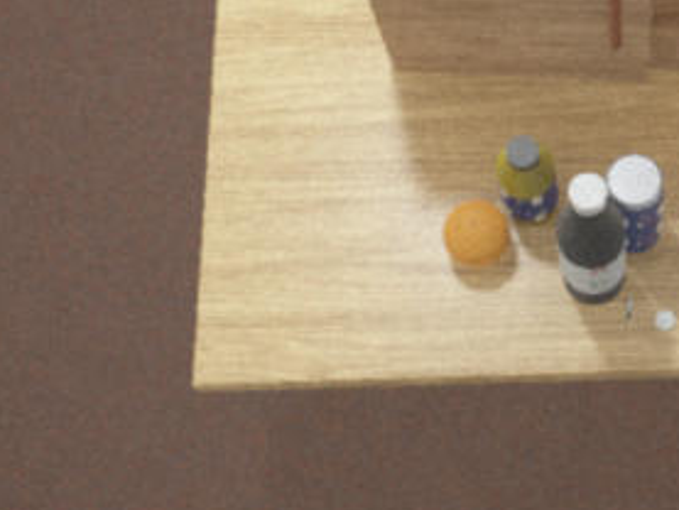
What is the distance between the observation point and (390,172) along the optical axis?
55.54 inches

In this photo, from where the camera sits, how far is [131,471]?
226.3 centimetres

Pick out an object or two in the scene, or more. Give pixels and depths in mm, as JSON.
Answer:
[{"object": "bottle", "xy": [528, 182], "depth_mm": 1273}]

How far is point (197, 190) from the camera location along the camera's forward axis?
239.3cm

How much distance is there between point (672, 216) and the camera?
4.398 feet

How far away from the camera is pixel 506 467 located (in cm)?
215.0

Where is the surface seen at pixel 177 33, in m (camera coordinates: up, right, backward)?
(0.390, -0.284, -2.495)

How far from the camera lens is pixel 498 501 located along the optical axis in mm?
2137

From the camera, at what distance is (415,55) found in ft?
4.583

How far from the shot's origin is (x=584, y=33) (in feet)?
4.272
